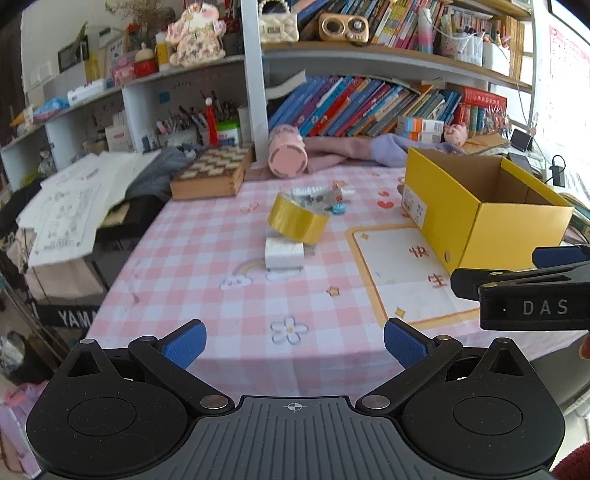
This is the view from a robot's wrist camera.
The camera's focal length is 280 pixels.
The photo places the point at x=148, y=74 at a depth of 0.58 m.
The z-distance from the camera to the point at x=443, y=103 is 0.69 m.
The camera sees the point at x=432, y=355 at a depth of 0.08 m.
